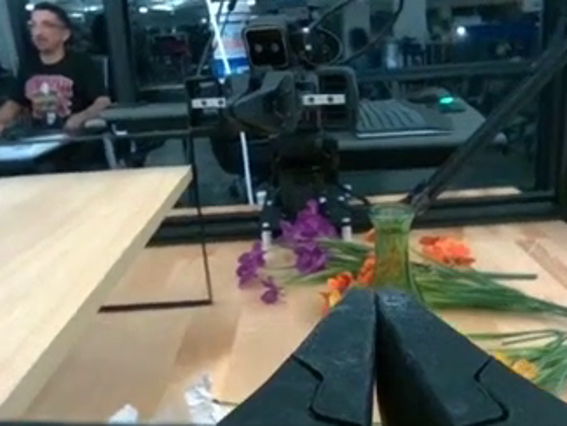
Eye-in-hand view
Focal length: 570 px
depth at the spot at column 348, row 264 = 60.6 cm.
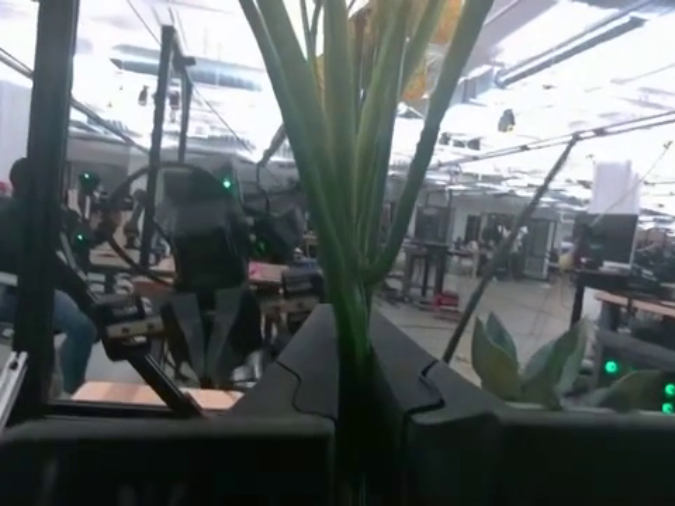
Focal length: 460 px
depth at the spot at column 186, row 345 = 32.6 cm.
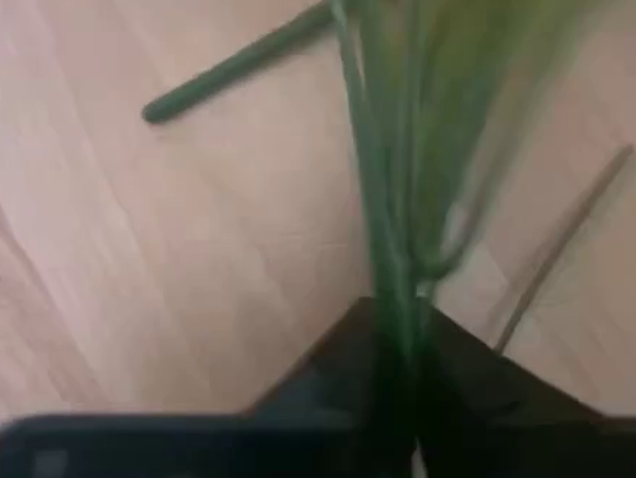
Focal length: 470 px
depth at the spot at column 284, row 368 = 10.0 cm.
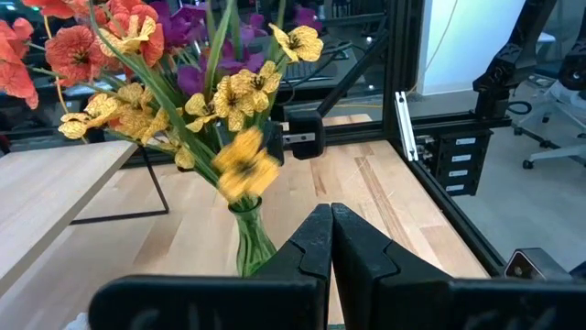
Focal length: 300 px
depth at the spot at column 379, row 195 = 53.0 cm.
